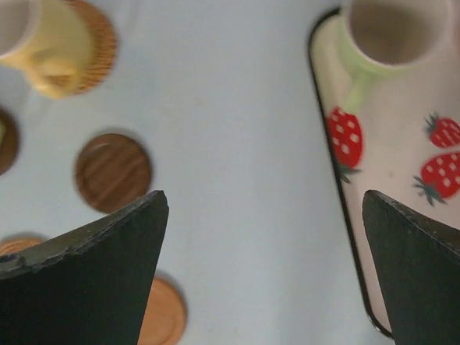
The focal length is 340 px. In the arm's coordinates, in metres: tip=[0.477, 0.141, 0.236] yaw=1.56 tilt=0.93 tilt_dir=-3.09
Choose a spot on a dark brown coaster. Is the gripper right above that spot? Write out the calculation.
Dark brown coaster: pixel (112, 166)
Where the gripper would land: (279, 183)
Offset right in the picture ≈ -0.185 m
Offset up in the picture ≈ 0.018 m
Picture right, in the arm's axes = (cos(yaw), sin(yaw)) = (cos(1.56), sin(1.56)) = (0.011, 1.000)
Picture up, in the arm's axes = (-sin(yaw), cos(yaw)) = (-1.000, 0.011)
Move = offset right * picture right + offset up * picture up = -0.185 * (0.011, 1.000) + 0.018 * (-1.000, 0.011) = (-0.020, -0.185) m
Goal = tip + move = (0.477, 0.141) + (-0.020, -0.185) = (0.457, -0.044) m
Distance to move = sqrt((-0.020)^2 + (-0.185)^2) = 0.186 m
Lined up (within 0.02 m)? 0.186 >= 0.02, so no
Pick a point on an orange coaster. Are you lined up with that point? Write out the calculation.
Orange coaster: pixel (164, 318)
Where the gripper would land: (279, 183)
Offset right in the picture ≈ -0.125 m
Offset up in the picture ≈ -0.149 m
Picture right, in the arm's axes = (cos(yaw), sin(yaw)) = (cos(1.56), sin(1.56)) = (0.011, 1.000)
Picture up, in the arm's axes = (-sin(yaw), cos(yaw)) = (-1.000, 0.011)
Move = offset right * picture right + offset up * picture up = -0.125 * (0.011, 1.000) + (-0.149) * (-1.000, 0.011) = (0.148, -0.127) m
Goal = tip + move = (0.477, 0.141) + (0.148, -0.127) = (0.625, 0.014) m
Distance to move = sqrt(0.148^2 + (-0.127)^2) = 0.195 m
Lined up (within 0.02 m)? 0.195 >= 0.02, so no
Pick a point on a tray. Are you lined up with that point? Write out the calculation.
Tray: pixel (415, 97)
Where the gripper would land: (279, 183)
Offset right in the picture ≈ 0.144 m
Offset up in the picture ≈ 0.092 m
Picture right, in the arm's axes = (cos(yaw), sin(yaw)) = (cos(1.56), sin(1.56)) = (0.011, 1.000)
Picture up, in the arm's axes = (-sin(yaw), cos(yaw)) = (-1.000, 0.011)
Move = offset right * picture right + offset up * picture up = 0.144 * (0.011, 1.000) + 0.092 * (-1.000, 0.011) = (-0.090, 0.145) m
Goal = tip + move = (0.477, 0.141) + (-0.090, 0.145) = (0.387, 0.286) m
Distance to move = sqrt((-0.090)^2 + 0.145^2) = 0.171 m
Lined up (within 0.02 m)? 0.171 >= 0.02, so no
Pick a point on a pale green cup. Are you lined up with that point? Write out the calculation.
Pale green cup: pixel (397, 13)
Where the gripper would land: (279, 183)
Offset right in the picture ≈ 0.109 m
Offset up in the picture ≈ 0.158 m
Picture right, in the arm's axes = (cos(yaw), sin(yaw)) = (cos(1.56), sin(1.56)) = (0.011, 1.000)
Picture up, in the arm's axes = (-sin(yaw), cos(yaw)) = (-1.000, 0.011)
Move = offset right * picture right + offset up * picture up = 0.109 * (0.011, 1.000) + 0.158 * (-1.000, 0.011) = (-0.157, 0.111) m
Goal = tip + move = (0.477, 0.141) + (-0.157, 0.111) = (0.320, 0.252) m
Distance to move = sqrt((-0.157)^2 + 0.111^2) = 0.192 m
Lined up (within 0.02 m)? 0.192 >= 0.02, so no
